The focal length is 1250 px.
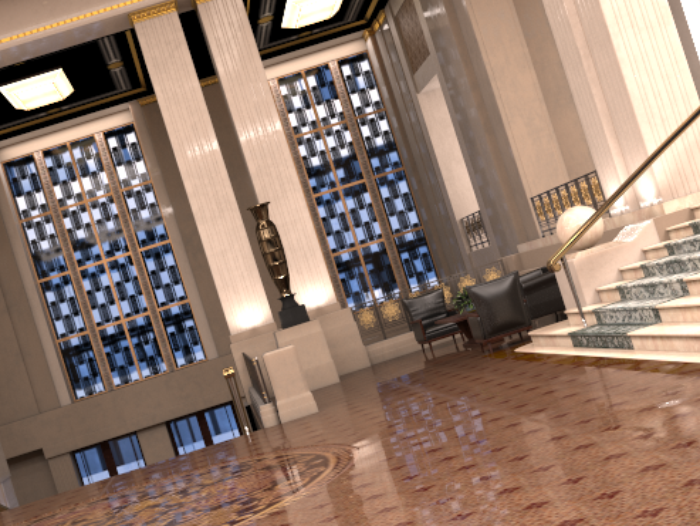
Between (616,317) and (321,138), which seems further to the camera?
(321,138)

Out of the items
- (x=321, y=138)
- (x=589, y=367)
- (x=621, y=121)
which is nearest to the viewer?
(x=589, y=367)

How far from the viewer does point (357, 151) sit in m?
27.1

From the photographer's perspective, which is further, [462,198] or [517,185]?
[462,198]

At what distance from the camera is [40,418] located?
25.2 metres

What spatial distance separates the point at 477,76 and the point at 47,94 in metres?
8.07

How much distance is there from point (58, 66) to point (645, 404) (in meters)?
16.3

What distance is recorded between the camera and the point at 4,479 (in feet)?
62.3

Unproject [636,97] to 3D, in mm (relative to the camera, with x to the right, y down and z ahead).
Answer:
(3011, -1741, 13537)

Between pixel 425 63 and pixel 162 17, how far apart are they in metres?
5.82

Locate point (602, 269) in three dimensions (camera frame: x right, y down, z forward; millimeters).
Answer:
(2636, 72, 13367)

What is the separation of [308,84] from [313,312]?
29.3 ft

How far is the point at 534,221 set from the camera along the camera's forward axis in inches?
758

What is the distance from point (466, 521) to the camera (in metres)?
5.93

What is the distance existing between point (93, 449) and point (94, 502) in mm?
14285

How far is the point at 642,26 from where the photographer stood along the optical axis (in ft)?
44.6

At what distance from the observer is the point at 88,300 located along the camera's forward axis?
86.5ft

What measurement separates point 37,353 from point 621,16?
15872mm

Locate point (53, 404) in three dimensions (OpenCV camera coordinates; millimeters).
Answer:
(-6167, 2937, 25556)

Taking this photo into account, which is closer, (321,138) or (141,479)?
(141,479)

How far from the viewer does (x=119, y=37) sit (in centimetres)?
2128

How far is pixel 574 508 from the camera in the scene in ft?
18.2

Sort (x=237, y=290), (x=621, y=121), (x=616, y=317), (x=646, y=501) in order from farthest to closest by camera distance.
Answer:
(x=237, y=290), (x=621, y=121), (x=616, y=317), (x=646, y=501)
